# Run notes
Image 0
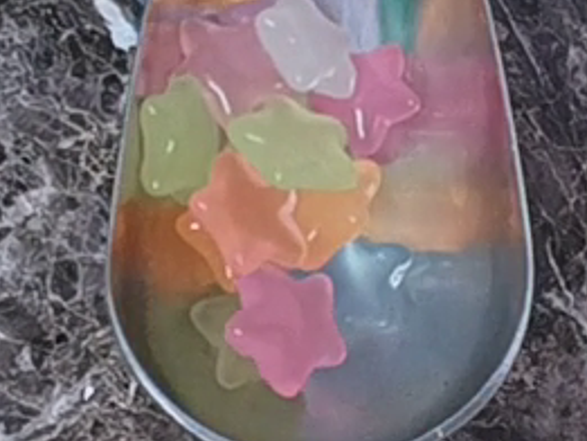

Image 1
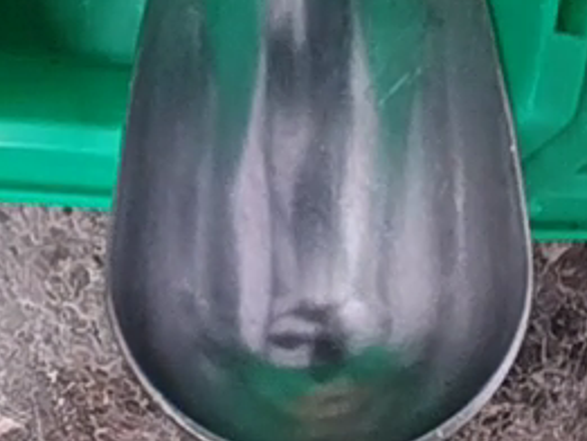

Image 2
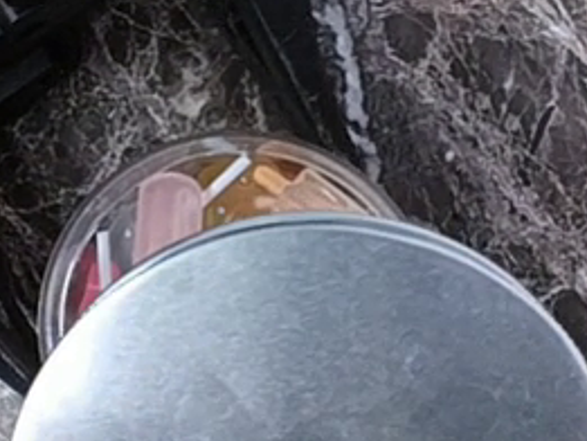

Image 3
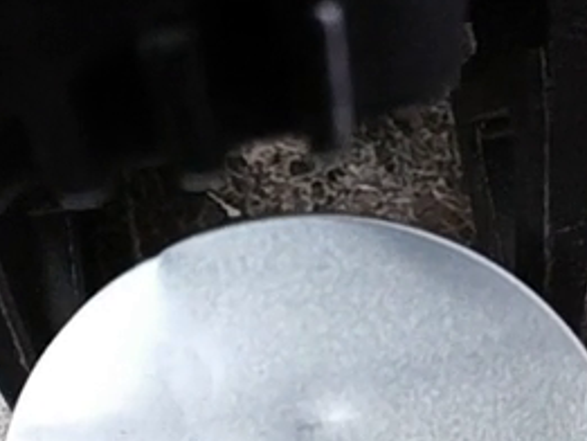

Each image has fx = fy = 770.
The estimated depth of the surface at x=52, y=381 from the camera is 9.7 centimeters.
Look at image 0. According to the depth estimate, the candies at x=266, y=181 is 10.9 centimeters from the camera.
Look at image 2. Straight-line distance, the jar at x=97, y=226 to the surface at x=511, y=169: 12.2 centimeters.
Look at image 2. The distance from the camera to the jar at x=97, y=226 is 16.5 centimeters.
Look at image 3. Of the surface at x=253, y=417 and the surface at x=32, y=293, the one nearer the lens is the surface at x=253, y=417.
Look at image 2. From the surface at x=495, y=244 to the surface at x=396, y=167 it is 3.7 centimeters.
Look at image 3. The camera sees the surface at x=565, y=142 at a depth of 10.9 centimeters.
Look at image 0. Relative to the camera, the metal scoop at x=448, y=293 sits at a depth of 10.6 centimeters.
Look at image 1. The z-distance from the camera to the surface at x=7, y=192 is 14.4 centimeters.
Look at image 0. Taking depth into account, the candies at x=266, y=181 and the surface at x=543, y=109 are 17.4 centimeters apart.
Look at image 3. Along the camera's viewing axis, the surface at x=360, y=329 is 9.8 centimeters out.
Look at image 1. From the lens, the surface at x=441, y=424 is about 9.2 centimeters away.
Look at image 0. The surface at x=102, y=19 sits 20.3 centimeters from the camera.
